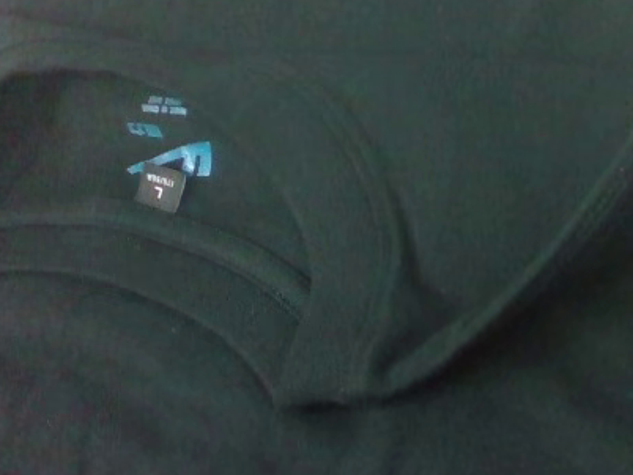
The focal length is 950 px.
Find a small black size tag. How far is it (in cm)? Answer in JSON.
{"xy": [162, 184], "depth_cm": 31.5}
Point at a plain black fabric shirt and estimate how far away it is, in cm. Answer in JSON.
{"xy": [520, 334], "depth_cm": 24.6}
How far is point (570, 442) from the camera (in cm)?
23.0
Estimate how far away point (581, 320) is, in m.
0.243
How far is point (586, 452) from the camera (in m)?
0.228
